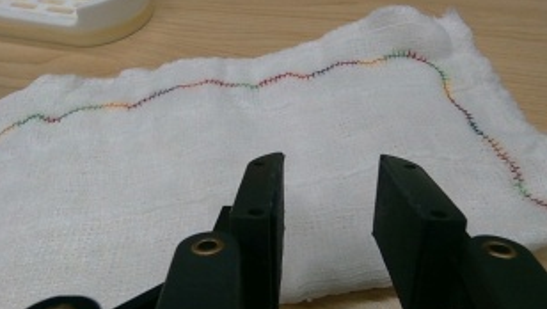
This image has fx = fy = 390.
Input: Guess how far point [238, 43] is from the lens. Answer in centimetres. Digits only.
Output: 23.7
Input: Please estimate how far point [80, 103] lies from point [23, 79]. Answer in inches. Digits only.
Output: 2.8
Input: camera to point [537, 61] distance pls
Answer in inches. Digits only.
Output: 7.7
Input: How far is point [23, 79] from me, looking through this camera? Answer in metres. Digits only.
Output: 0.239
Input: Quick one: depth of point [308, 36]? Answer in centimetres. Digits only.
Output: 23.4
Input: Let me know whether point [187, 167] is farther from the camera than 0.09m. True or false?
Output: True.
